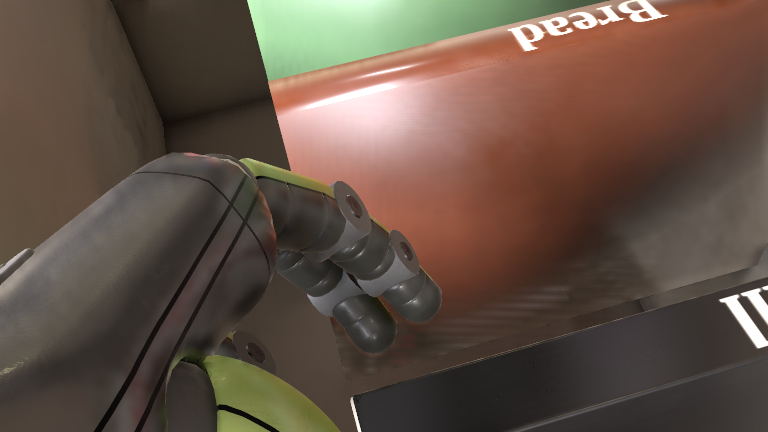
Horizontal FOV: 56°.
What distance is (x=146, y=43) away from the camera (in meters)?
0.738

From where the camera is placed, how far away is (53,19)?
1.564 ft

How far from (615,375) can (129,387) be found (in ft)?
0.437

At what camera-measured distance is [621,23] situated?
0.917 feet

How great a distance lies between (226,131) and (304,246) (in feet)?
2.142

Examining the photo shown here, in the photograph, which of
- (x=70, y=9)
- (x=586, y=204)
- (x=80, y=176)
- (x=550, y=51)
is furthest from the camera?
(x=70, y=9)

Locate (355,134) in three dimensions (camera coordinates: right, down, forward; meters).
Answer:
(-0.011, -0.031, 0.277)

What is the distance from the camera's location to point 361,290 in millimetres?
208

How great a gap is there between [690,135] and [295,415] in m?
0.280

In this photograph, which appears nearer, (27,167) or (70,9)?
(27,167)

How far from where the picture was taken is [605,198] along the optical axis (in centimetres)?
34.5

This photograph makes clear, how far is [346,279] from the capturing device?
20.7cm

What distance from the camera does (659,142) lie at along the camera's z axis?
32.6 cm

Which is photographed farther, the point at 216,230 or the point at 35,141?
the point at 35,141

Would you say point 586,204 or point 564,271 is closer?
point 586,204

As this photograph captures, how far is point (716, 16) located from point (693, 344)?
0.154 meters

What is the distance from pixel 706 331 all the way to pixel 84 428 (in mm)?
161

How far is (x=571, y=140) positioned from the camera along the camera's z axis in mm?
310

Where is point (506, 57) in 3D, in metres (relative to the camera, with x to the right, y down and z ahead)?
(0.046, -0.059, 0.272)

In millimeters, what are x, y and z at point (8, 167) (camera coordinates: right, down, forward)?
(-174, -23, 336)

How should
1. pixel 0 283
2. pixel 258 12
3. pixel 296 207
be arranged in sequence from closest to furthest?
1. pixel 0 283
2. pixel 296 207
3. pixel 258 12

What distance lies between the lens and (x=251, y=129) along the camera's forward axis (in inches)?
31.25

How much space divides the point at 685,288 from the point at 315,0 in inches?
13.05
